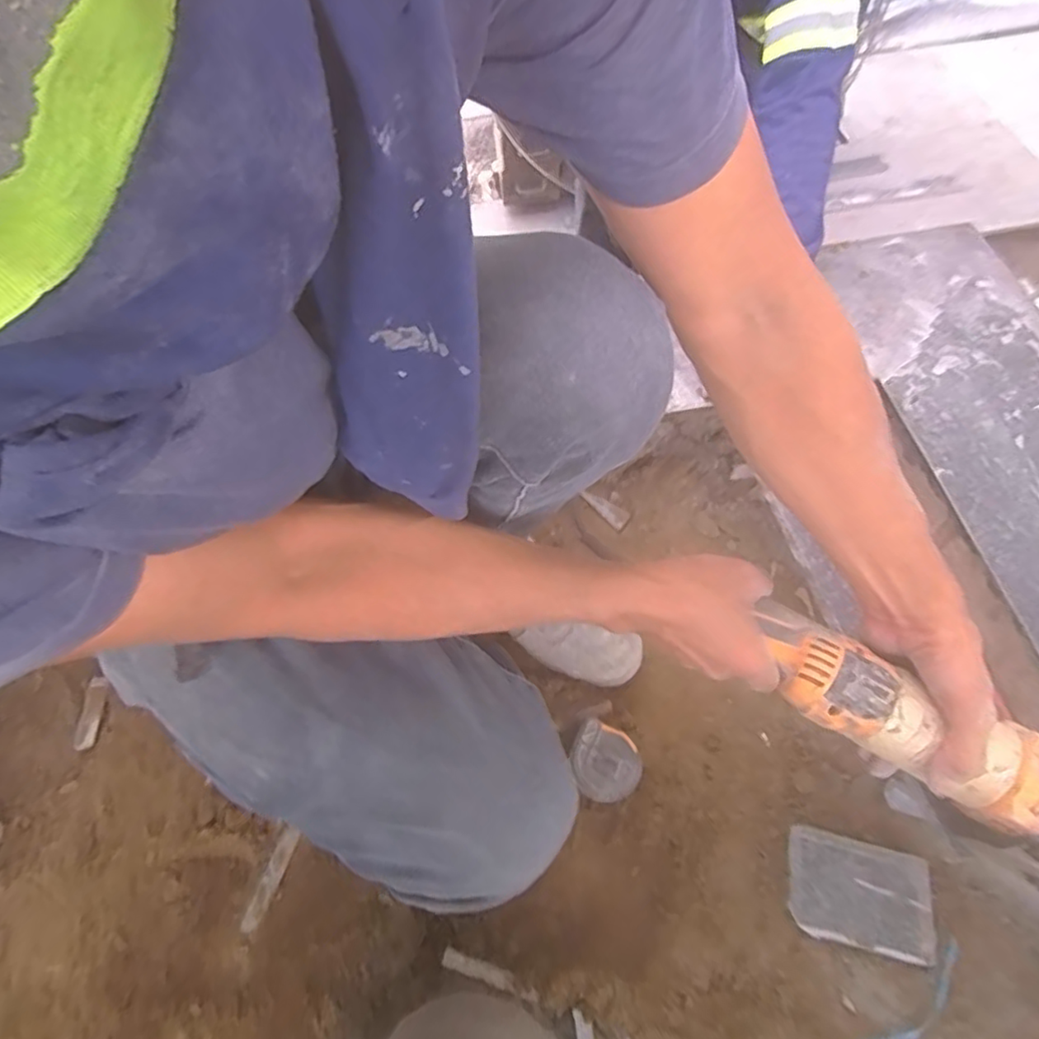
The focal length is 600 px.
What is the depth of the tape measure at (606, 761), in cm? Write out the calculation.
Edges: (598, 719), (598, 803)
True size: about 8.3 cm
Apparent size = 803 - 719 = 84 px
Distance from the camera = focal length * true size / apparent size = 600 * 8.3 / 84 = 59.3 cm
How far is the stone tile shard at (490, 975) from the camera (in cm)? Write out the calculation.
Edges: (442, 955), (538, 995)
True size: about 8.8 cm
Apparent size = sqrt((538 - 442)^2 + (995 - 955)^2) = 104 px
Distance from the camera = focal length * true size / apparent size = 600 * 8.8 / 104 = 50.8 cm
